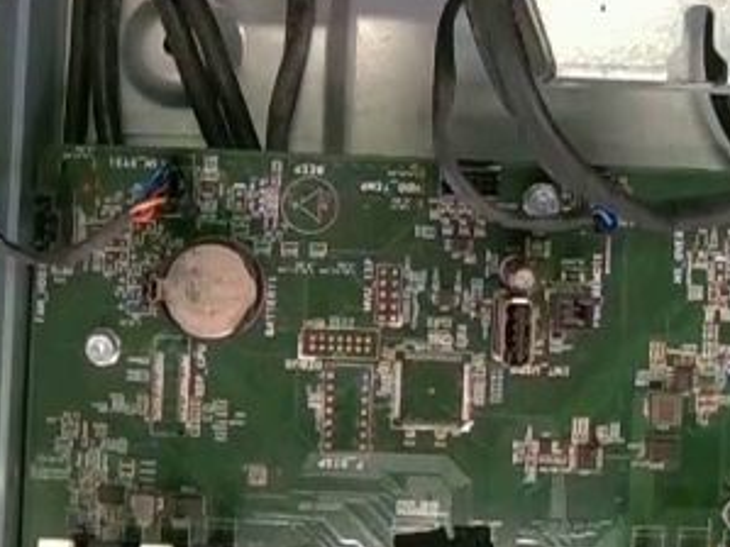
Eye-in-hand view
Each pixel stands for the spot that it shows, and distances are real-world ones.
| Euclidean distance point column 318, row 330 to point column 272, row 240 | 22 mm |
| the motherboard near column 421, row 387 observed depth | 215 mm |
